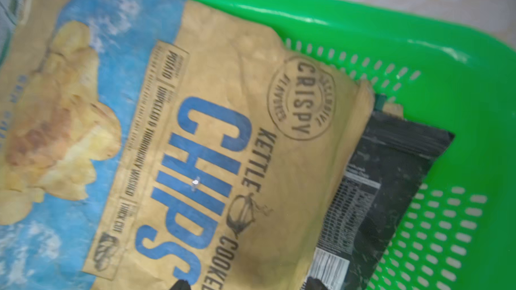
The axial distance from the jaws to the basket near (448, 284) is 0.3in.
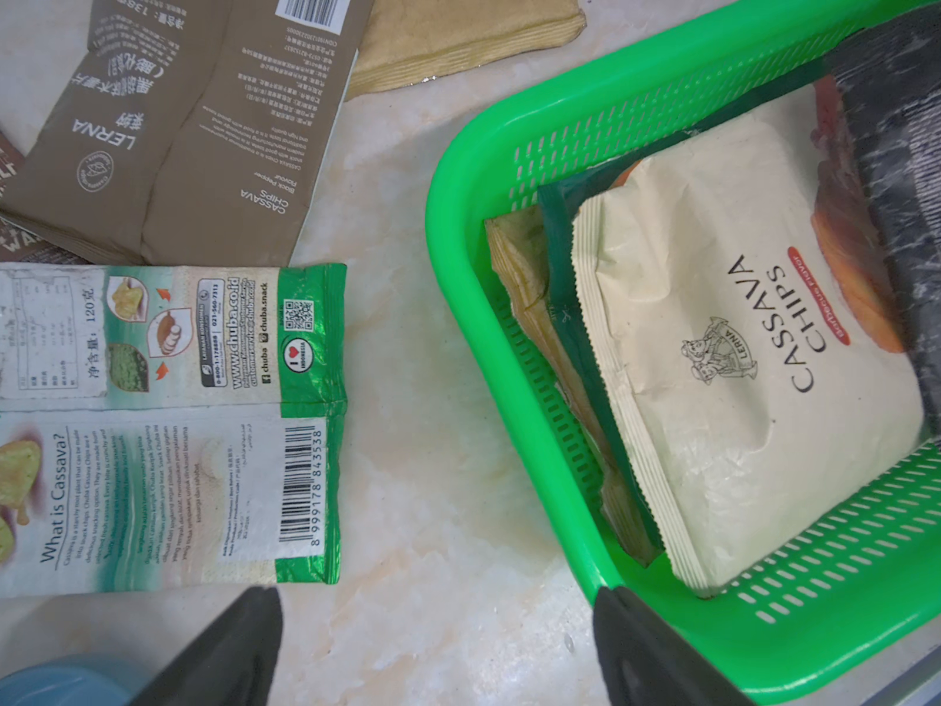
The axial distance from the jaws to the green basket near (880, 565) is 2.1in.
